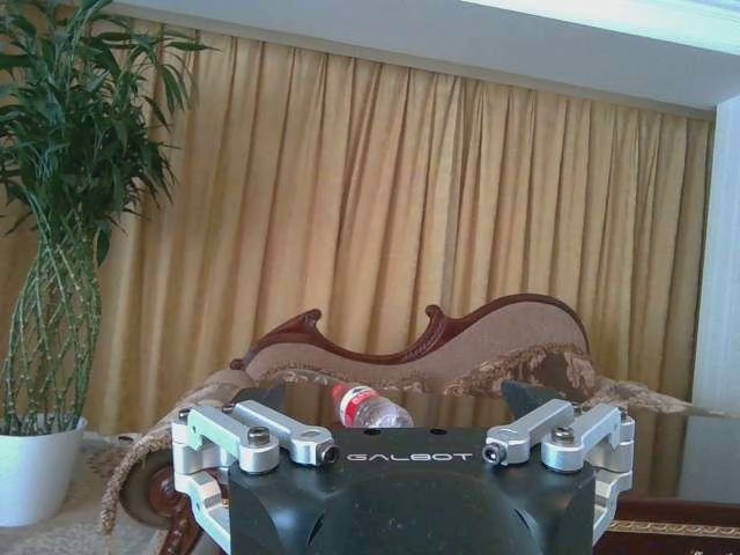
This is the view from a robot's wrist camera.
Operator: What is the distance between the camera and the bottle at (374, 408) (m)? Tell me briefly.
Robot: Maybe 0.58 m.
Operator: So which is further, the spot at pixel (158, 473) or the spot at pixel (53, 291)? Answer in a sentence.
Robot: The spot at pixel (53, 291) is deeper.
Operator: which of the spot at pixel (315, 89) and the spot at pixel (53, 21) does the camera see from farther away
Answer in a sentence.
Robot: The spot at pixel (315, 89) lies farther out.
